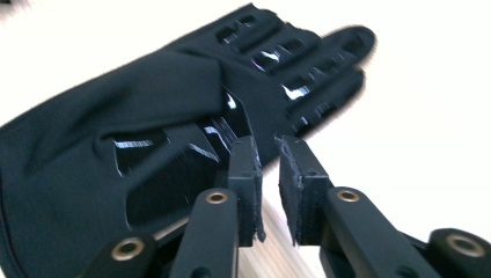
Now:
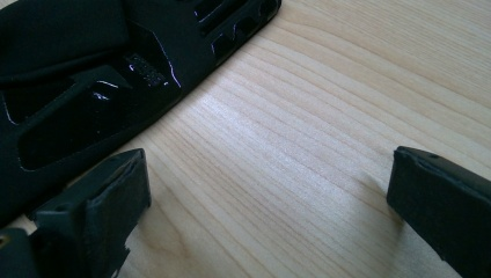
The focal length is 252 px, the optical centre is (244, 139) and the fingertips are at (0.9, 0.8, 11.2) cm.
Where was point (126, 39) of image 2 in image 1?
[218, 106]
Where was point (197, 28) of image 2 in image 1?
[283, 107]
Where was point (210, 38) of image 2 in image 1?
[292, 119]
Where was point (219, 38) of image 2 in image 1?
[300, 121]
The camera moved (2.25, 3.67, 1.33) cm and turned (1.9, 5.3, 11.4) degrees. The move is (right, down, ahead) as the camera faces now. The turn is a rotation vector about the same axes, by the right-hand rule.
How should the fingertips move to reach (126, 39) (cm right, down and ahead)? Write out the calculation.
Same point in image 1: (218, 106)
Lens distortion: small
With the camera's turn undone = (218, 106) rotated by (-1.9, -5.3, -11.4) degrees = (189, 122)
Parallax in y = 122 - 39 = 83 px
Pixels from centre = 122 - 139 = -17 px
Depth = (focal length · move down - pixels from centre · move ahead) / parallax = (252 · 3.67 - (-17) · 1.33) / 83 = (924.84 - (-22.61)) / 83 = 947.45 / 83 = 11.4 cm
Right of the camera = (x - centre x) · depth / focal length = (126 - 244) · 11.4 / 252 = -5.3 cm
Down from the camera = (y - centre y) · depth / focal length = (39 - 139) · 11.4 / 252 = -4.5 cm
From the fingertips = (right, down, depth) - fingertips = (-5.3, -4.5, 11.4) - (0.9, 0.8, 11.2) = (-6.2, -5.3, 0.2) cm
Would the fingertips close on that exact spot? no
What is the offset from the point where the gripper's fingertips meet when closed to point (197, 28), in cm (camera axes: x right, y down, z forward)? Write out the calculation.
Same point in image 1: (283, 107)
Lens distortion: small
With the camera's turn undone = (283, 107) rotated by (-1.9, -5.3, -11.4) degrees = (253, 111)
Parallax in y = 111 - 28 = 83 px
Pixels from centre = 111 - 139 = -28 px
Depth = (focal length · move down - pixels from centre · move ahead) / parallax = (252 · 3.67 - (-28) · 1.33) / 83 = (924.84 - (-37.24)) / 83 = 962.08 / 83 = 11.6 cm
Right of the camera = (x - centre x) · depth / focal length = (197 - 244) · 11.6 / 252 = -2.2 cm
Down from the camera = (y - centre y) · depth / focal length = (28 - 139) · 11.6 / 252 = -5.1 cm
From the fingertips = (right, down, depth) - fingertips = (-2.2, -5.1, 11.6) - (0.9, 0.8, 11.2) = (-3.1, -5.9, 0.4) cm
Would the fingertips close on that exact spot? no
